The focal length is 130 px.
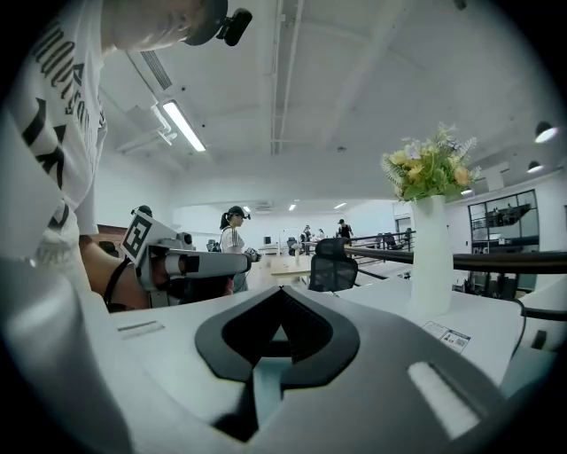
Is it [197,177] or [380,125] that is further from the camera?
[197,177]

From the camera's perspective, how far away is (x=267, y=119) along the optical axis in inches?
85.49

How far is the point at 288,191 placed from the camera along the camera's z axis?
3345 millimetres

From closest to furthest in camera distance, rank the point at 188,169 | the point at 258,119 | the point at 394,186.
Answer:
1. the point at 394,186
2. the point at 258,119
3. the point at 188,169

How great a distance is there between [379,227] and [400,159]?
212.02 inches

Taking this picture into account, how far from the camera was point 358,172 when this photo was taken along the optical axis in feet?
10.902

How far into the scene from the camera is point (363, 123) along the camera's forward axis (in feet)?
7.440

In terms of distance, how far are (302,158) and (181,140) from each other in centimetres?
288.2

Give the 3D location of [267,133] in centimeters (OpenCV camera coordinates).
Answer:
(-36.8, -191.7, 255.4)

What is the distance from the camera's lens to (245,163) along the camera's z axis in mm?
3232

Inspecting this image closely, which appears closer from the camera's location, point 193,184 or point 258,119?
point 258,119

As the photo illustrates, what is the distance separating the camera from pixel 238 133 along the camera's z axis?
250.7 centimetres

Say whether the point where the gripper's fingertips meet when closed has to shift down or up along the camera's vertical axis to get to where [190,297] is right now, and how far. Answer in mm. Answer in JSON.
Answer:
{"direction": "down", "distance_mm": 58}

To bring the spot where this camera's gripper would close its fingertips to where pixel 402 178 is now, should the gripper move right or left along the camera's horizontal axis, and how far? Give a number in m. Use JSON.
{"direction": "right", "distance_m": 0.249}

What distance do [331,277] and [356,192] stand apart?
10.541 feet

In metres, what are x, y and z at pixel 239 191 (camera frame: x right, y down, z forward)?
(-1.123, -0.803, 3.236)

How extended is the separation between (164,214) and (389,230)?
24.172 ft

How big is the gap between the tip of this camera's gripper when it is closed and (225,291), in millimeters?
134

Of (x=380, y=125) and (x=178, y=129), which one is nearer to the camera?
(x=178, y=129)

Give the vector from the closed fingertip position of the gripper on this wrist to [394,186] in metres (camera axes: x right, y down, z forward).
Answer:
(0.263, -0.137, 0.148)

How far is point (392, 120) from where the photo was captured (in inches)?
78.75

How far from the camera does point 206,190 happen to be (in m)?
3.156

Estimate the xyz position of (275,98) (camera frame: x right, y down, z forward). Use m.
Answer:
(-0.133, -1.982, 1.689)

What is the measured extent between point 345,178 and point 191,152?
3924mm

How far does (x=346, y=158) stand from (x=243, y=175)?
280.3 cm

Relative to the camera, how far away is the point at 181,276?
0.460ft

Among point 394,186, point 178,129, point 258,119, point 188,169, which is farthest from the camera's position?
point 188,169
